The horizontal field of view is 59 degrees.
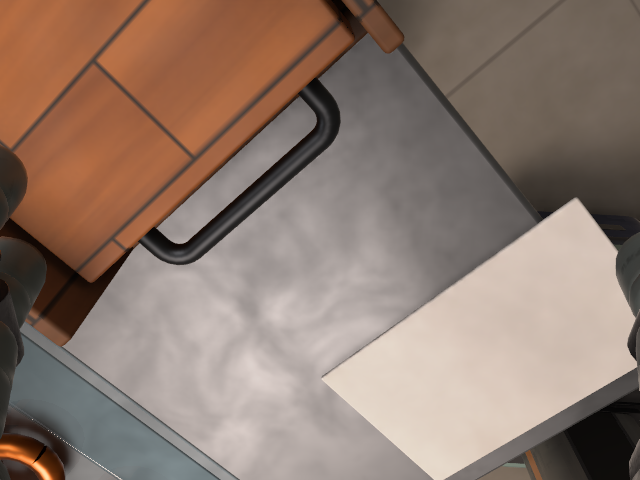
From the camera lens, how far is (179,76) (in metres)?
0.209

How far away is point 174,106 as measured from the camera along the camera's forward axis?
214 millimetres

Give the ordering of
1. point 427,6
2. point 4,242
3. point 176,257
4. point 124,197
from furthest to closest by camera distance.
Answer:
point 427,6
point 176,257
point 124,197
point 4,242

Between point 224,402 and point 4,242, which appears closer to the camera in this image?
point 4,242

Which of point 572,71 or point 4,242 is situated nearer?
point 4,242

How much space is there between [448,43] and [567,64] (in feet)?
0.723

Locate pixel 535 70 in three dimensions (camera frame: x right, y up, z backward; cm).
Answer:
(39.1, 30.7, -102.0)

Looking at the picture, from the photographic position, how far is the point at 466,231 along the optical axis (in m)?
0.304

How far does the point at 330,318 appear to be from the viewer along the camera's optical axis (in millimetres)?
330

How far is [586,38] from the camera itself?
3.264 ft

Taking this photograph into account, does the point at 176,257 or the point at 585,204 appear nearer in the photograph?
the point at 176,257

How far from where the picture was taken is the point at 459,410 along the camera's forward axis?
0.355m

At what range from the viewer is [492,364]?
339 mm

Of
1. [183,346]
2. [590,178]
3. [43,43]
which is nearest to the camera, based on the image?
[43,43]

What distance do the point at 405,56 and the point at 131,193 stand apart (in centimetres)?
14.0

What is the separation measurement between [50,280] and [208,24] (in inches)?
4.95

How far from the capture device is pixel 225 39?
20.3 centimetres

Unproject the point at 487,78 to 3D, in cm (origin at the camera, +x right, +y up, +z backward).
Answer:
(30.6, 29.5, -102.7)

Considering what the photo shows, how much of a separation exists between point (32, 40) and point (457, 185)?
0.202m

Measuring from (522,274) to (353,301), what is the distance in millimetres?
95

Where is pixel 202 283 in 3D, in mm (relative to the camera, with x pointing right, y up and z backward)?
(-67, -25, -321)

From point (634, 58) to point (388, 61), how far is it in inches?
37.17

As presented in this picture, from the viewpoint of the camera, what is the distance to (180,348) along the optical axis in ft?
1.117
